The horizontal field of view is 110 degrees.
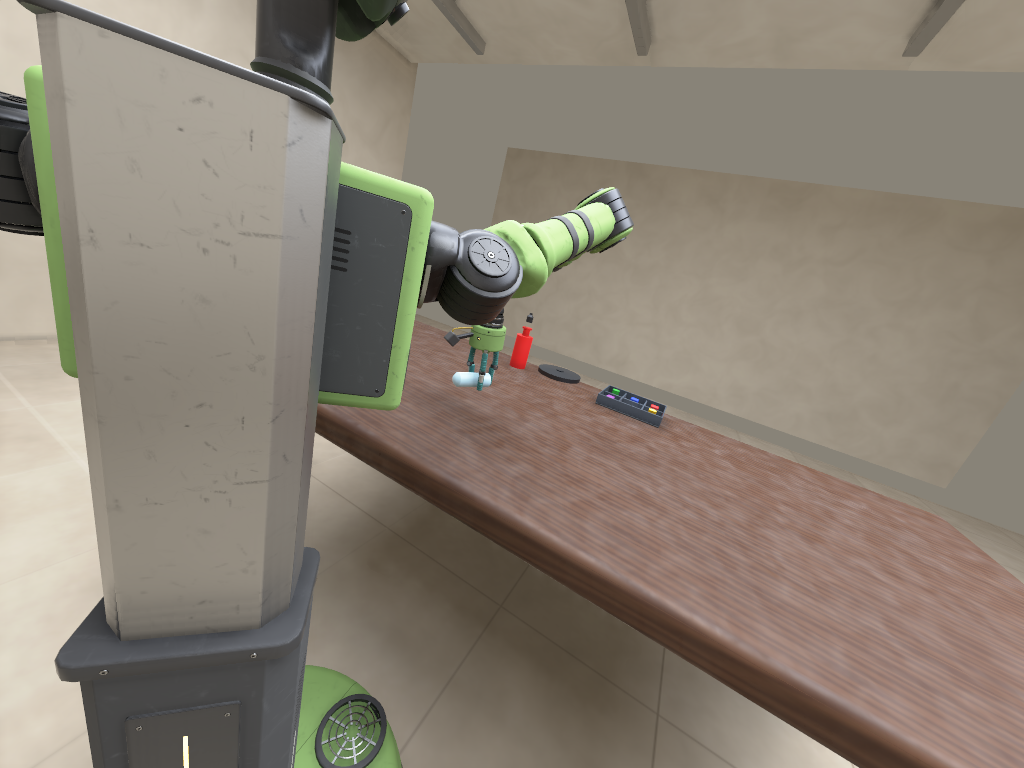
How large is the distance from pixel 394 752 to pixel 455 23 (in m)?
4.335

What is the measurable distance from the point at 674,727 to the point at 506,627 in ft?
1.955

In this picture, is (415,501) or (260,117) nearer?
(260,117)

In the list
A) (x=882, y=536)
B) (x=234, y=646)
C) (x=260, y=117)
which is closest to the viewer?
(x=260, y=117)

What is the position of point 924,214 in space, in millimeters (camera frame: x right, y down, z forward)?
(4880, -2005, 4256)

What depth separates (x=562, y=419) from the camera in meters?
1.031

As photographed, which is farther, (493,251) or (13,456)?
(13,456)

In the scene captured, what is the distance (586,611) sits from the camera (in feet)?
4.806

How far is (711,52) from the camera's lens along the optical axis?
2.653 metres

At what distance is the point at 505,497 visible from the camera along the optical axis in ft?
2.012

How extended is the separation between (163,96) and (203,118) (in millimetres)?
17

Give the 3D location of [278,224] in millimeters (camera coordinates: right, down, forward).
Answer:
(-136, -93, 209)

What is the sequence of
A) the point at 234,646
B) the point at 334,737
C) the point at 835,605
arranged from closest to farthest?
the point at 234,646 < the point at 835,605 < the point at 334,737

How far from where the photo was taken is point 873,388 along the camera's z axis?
15.444 ft

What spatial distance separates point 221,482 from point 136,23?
3806 mm

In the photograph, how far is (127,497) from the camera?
0.239 m

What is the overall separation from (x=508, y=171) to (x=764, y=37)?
15.390 ft

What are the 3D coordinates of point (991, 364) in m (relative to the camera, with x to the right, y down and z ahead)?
(5.604, -0.228, 4.205)

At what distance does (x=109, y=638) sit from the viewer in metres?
0.273

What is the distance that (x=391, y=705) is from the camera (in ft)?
3.308

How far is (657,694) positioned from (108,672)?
59.15 inches

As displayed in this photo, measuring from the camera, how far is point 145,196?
189mm

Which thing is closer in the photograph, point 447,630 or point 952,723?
point 952,723
